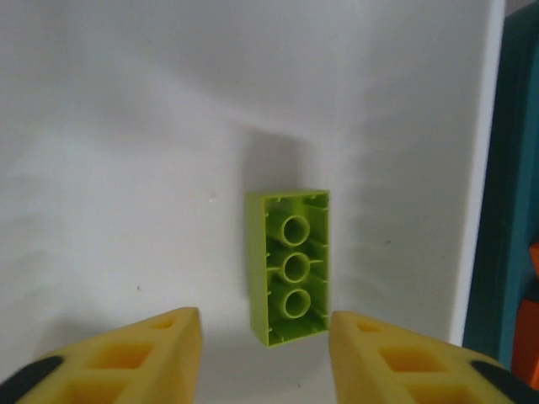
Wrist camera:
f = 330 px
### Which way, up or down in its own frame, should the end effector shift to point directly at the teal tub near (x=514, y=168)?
Up

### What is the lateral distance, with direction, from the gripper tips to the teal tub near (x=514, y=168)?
Right by 0.085 meters

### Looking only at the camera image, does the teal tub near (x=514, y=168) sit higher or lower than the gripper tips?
Higher

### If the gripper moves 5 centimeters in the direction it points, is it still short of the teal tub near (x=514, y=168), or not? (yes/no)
No

